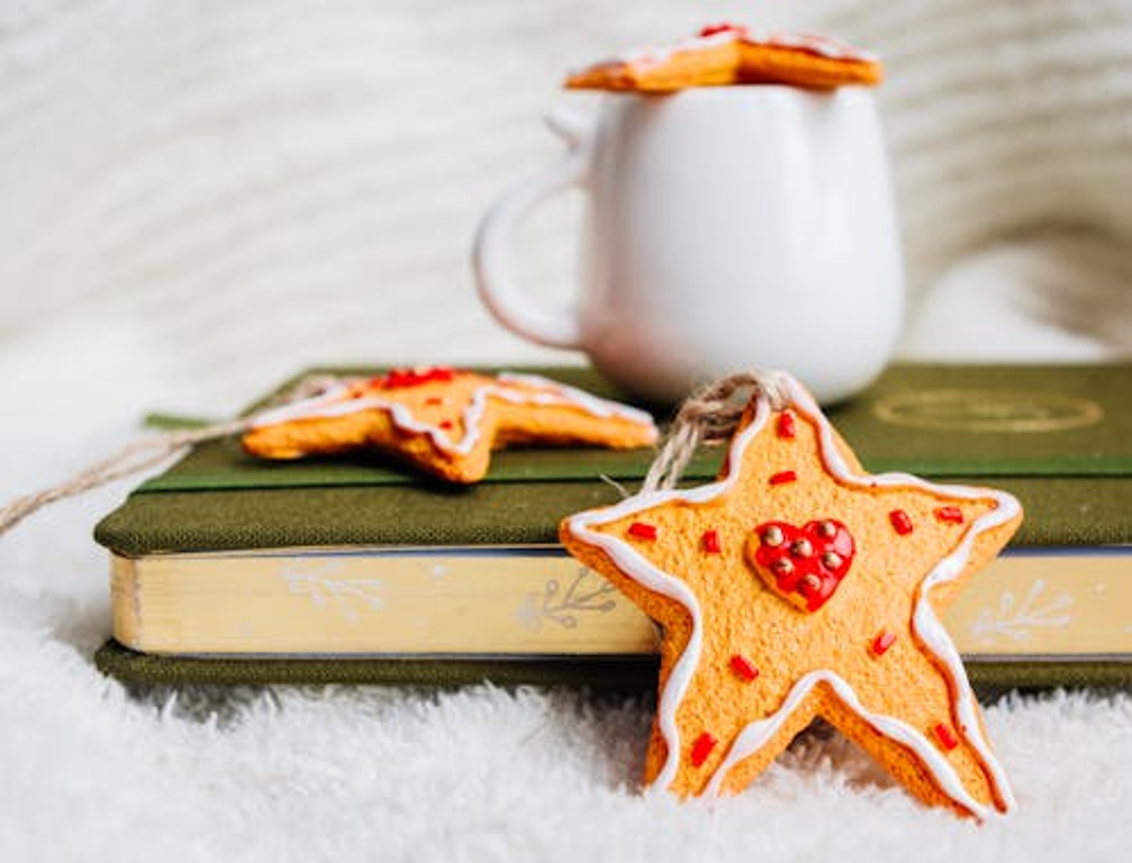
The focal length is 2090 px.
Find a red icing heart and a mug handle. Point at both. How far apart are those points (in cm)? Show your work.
Red icing heart: pixel (802, 558), depth ≈ 36.8 cm
Mug handle: pixel (503, 234), depth ≈ 50.4 cm
Offset in the image plane ≈ 9.0 cm
Depth offset = 50.4 - 36.8 = 13.6 cm
Straight-line distance = √(offset in the image plane² + depth offset²) = √(9.0² + 13.6²) = 16.3 cm
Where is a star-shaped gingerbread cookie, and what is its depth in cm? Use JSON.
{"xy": [804, 608], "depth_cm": 36.8}
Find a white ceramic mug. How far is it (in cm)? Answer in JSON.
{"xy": [718, 241], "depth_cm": 46.9}
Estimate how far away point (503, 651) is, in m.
0.408
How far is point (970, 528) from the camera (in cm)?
37.8
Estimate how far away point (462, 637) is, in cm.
40.7
